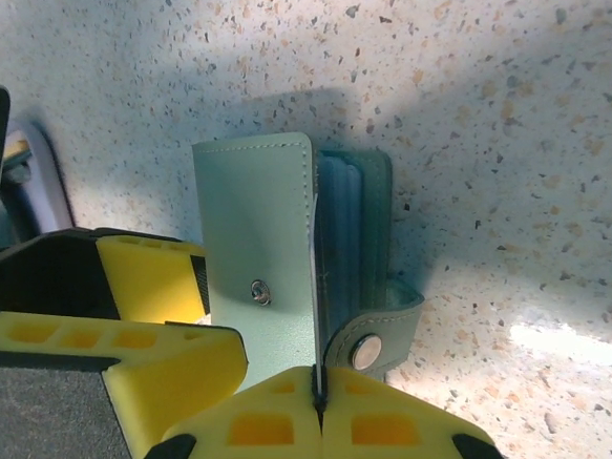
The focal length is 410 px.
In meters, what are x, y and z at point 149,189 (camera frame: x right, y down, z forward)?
(-0.086, -0.022, 0.229)

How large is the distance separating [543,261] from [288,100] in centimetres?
9.8

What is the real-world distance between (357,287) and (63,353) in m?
0.079

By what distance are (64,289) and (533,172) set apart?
0.593 ft

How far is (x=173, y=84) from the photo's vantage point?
7.51 inches

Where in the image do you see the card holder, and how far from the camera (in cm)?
(257, 223), 13.4 cm

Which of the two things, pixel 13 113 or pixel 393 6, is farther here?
pixel 13 113

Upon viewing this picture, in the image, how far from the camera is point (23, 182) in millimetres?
356

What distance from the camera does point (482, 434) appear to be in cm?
6.1

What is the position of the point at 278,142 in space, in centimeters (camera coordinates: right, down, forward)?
(-0.8, -2.6, 12.2)

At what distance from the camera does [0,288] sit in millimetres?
141

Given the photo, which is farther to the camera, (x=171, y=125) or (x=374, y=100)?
(x=171, y=125)

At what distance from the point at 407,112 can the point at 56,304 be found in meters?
0.158

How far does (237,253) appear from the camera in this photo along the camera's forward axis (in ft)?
0.474

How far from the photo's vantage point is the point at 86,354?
0.308ft

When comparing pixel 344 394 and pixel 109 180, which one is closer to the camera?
pixel 344 394

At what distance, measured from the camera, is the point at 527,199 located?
0.339 feet

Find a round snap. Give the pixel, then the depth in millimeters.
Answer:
(368, 351), 116 millimeters

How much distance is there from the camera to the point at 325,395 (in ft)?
0.244

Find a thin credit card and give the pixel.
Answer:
(315, 296)
